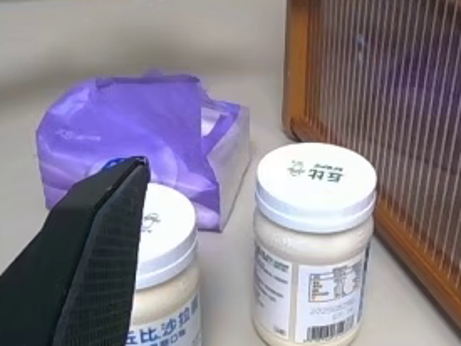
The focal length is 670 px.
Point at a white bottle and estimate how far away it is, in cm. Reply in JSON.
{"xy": [314, 187], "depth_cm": 29.4}
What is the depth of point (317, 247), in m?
0.291
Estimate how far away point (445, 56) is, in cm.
31.0
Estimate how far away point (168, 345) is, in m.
0.277
